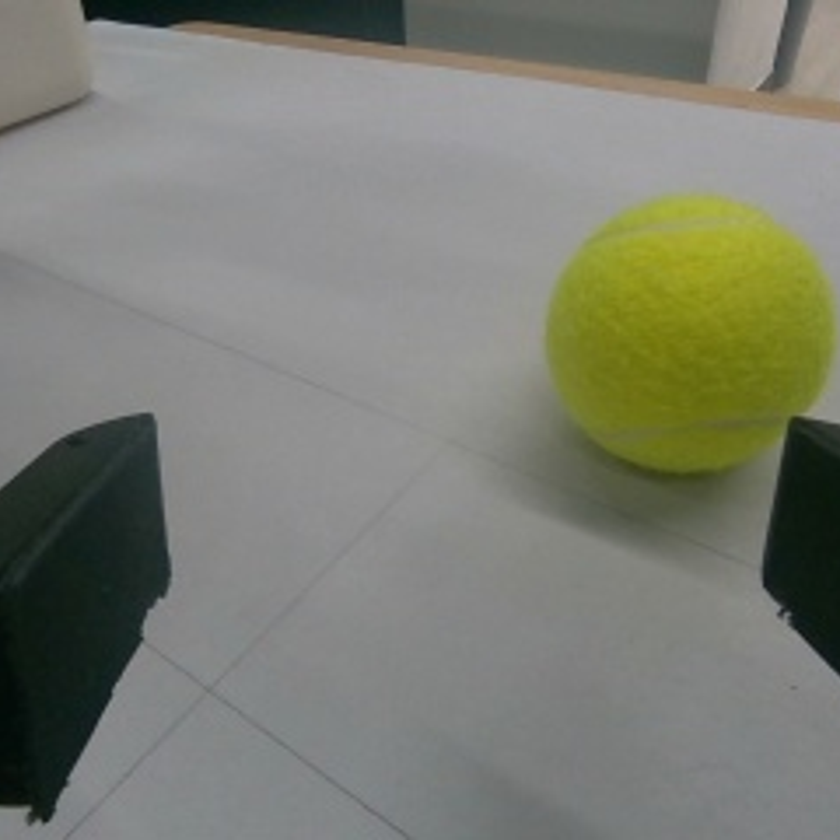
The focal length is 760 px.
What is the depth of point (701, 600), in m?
0.169
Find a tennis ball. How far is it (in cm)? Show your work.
Location: (691, 306)
Edges: (588, 433), (790, 231)
Apparent size = √((790 − 588)² + (433 − 231)²) = 286 px
Real size ≈ 6.3 cm
Depth = focal length × real size / apparent size = 760 × 6.3 / 286 = 16.7 cm
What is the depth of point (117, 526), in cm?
8.4
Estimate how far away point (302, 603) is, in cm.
17.4
